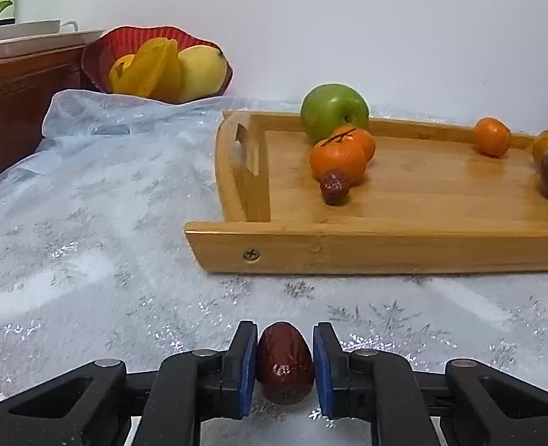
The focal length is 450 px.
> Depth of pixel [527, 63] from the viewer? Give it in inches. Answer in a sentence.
Measured from the camera, pixel [527, 63] is 28.3 inches away.
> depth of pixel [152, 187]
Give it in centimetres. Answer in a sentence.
Looking through the camera, pixel [152, 187] is about 32.2 centimetres away.
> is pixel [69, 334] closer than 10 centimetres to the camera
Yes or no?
no
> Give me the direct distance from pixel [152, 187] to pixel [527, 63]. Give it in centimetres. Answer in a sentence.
The vector from pixel [152, 187] to pixel [527, 63] has a length of 75.4 centimetres.
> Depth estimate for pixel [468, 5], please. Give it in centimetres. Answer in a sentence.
The estimated depth of pixel [468, 5] from the camera is 68.0 centimetres.
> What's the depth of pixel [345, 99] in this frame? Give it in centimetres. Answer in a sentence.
The range from the camera to pixel [345, 99] is 36.3 centimetres.
